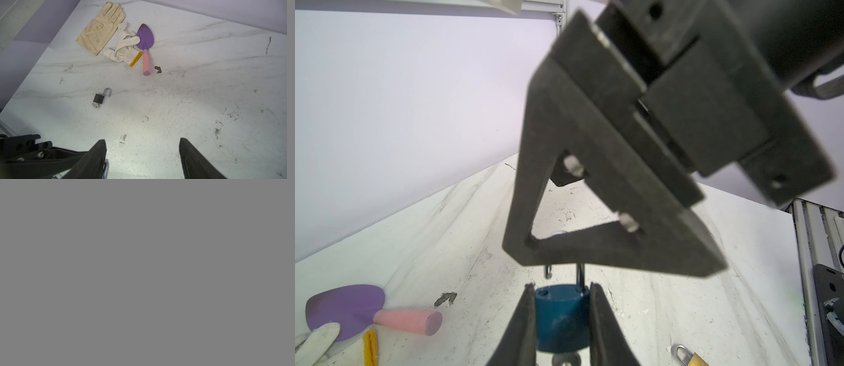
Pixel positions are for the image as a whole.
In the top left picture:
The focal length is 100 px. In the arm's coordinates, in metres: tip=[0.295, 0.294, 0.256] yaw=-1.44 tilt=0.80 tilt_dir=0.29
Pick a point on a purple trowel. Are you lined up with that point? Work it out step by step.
Purple trowel: pixel (145, 40)
Where the gripper would land if lowered vertically: (152, 128)
Offset right in the picture ≈ -0.014 m
Offset up in the picture ≈ 0.306 m
Picture right, in the arm's axes = (cos(yaw), sin(yaw)) = (cos(-1.44), sin(-1.44)) = (0.130, -0.991)
Picture up, in the arm's axes = (-sin(yaw), cos(yaw)) = (0.991, 0.130)
Move = offset right × picture right + offset up × picture up = -0.014 × (0.130, -0.991) + 0.306 × (0.991, 0.130) = (0.301, 0.054) m
Goal = tip + move = (0.295, 0.294) + (0.301, 0.054) = (0.596, 0.348) m
Distance to move = √(0.301² + 0.054²) = 0.306 m
Lined up (within 0.02 m)? 0.306 ≥ 0.02, so no
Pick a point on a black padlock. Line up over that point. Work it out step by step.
Black padlock: pixel (99, 99)
Where the gripper would land if lowered vertically: (152, 128)
Offset right in the picture ≈ -0.183 m
Offset up in the picture ≈ 0.091 m
Picture right, in the arm's axes = (cos(yaw), sin(yaw)) = (cos(-1.44), sin(-1.44)) = (0.130, -0.991)
Picture up, in the arm's axes = (-sin(yaw), cos(yaw)) = (0.991, 0.130)
Move = offset right × picture right + offset up × picture up = -0.183 × (0.130, -0.991) + 0.091 × (0.991, 0.130) = (0.066, 0.193) m
Goal = tip + move = (0.295, 0.294) + (0.066, 0.193) = (0.361, 0.487) m
Distance to move = √(0.066² + 0.193²) = 0.204 m
Lined up before the move (within 0.02 m)? 0.204 ≥ 0.02, so no
